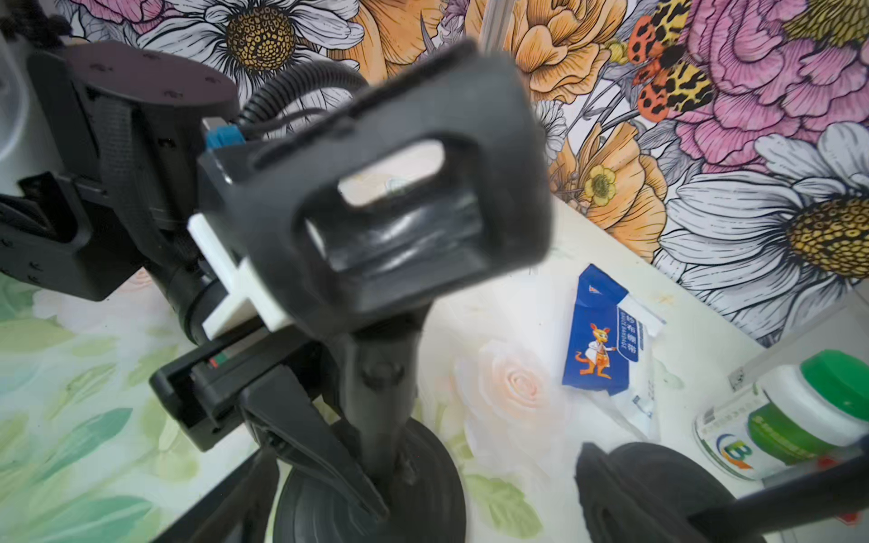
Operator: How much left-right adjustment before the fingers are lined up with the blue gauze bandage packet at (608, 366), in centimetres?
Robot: right 15.3 centimetres
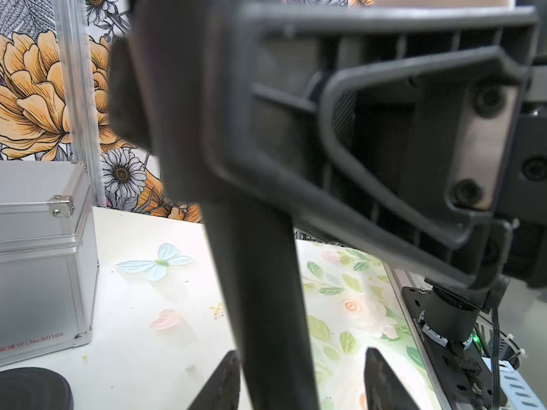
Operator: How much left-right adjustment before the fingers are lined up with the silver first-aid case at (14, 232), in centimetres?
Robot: left 26.3 centimetres
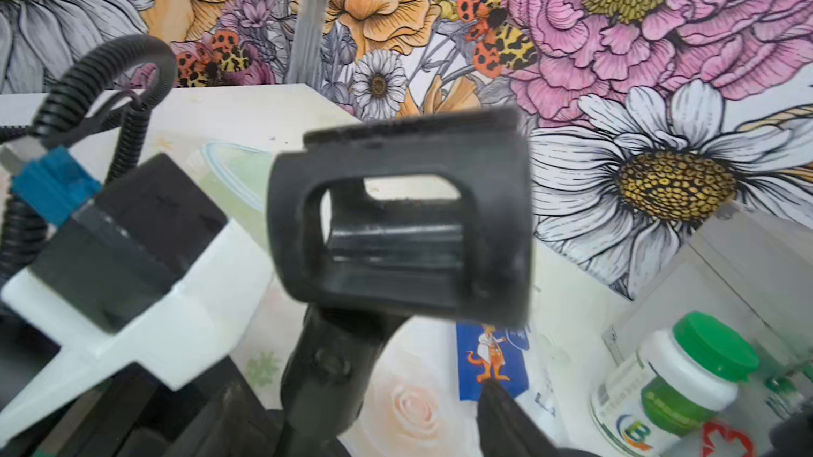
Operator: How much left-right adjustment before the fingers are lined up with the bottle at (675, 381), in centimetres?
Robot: right 20.5 centimetres
